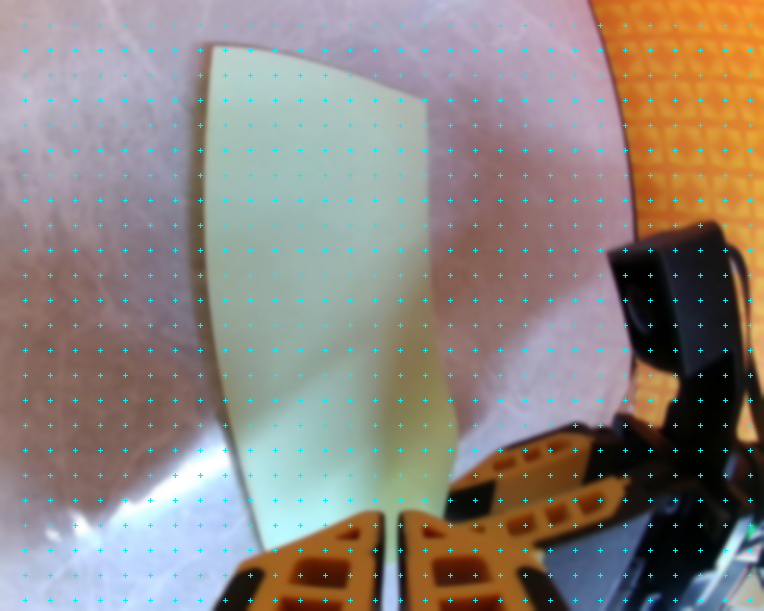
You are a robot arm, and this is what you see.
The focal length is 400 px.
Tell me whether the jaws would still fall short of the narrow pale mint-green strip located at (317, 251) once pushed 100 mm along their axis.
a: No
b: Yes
a
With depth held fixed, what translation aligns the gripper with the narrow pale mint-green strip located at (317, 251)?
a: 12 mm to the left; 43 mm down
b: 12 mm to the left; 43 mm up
b
